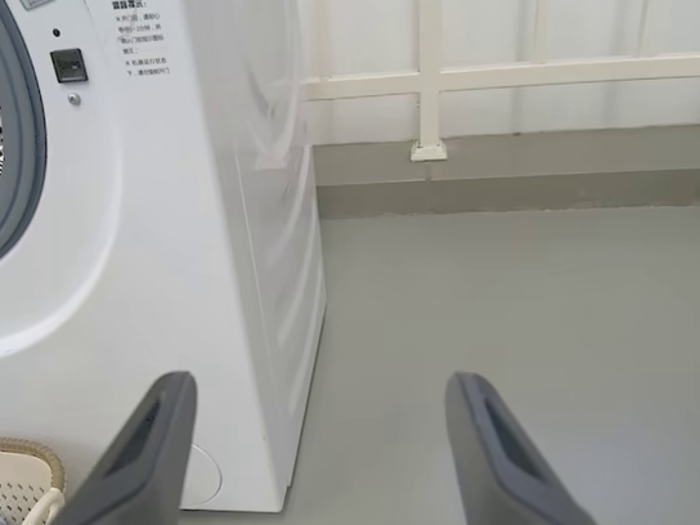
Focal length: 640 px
farther target (the spot at pixel (664, 357), the spot at pixel (59, 360)) = spot at pixel (664, 357)
distance camera to the spot at pixel (488, 34) (meters) = 1.194
closest between the spot at pixel (196, 285) and the spot at pixel (695, 32) = spot at pixel (196, 285)
estimated depth of the spot at pixel (629, 19) (meters) = 1.158
distance from camera to the spot at pixel (418, 133) (meters) = 1.266
distance from the spot at pixel (196, 285) to the spot at pixel (59, 360) (meters) = 0.155
